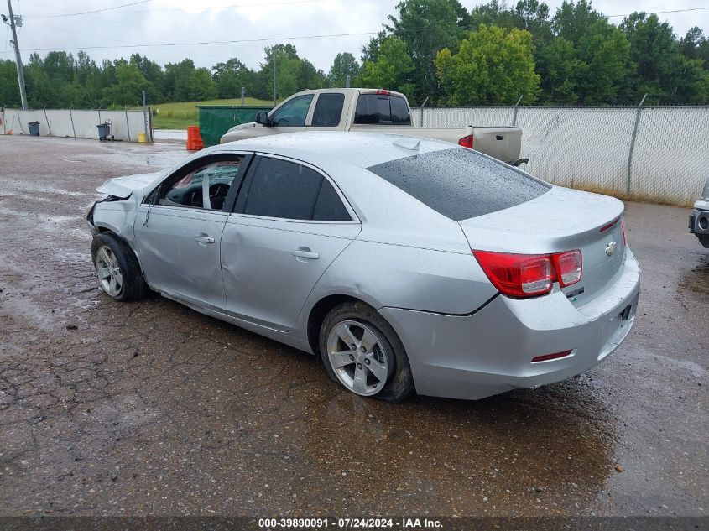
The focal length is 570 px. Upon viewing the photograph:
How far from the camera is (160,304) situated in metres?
5.18

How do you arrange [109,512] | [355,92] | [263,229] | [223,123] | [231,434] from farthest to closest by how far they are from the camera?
1. [223,123]
2. [355,92]
3. [263,229]
4. [231,434]
5. [109,512]

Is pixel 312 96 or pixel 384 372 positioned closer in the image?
pixel 384 372

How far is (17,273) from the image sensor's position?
19.9ft

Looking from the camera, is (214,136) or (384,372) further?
(214,136)

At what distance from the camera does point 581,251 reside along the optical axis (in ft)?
9.91

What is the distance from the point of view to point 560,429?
3.28 meters

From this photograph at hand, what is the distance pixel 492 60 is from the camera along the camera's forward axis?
240 feet

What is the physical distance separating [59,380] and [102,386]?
13.0 inches

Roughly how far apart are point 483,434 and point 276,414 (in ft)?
3.98

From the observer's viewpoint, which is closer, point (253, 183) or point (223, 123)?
point (253, 183)

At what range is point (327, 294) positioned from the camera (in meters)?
3.41

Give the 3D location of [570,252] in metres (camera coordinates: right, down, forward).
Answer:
(1.12, -0.06, 2.94)

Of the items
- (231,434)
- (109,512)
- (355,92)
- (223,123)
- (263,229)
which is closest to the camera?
(109,512)

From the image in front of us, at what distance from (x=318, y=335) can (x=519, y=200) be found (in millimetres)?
1540

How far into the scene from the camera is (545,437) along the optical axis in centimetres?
320

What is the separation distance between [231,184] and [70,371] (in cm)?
170

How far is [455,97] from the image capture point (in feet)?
241

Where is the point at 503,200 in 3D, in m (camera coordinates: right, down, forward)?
(0.91, -0.40, 3.49)

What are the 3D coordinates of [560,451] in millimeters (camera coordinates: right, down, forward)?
(1109, 1005, 3070)

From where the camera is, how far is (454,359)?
303 centimetres

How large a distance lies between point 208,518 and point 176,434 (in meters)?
0.73

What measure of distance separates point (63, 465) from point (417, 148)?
290cm
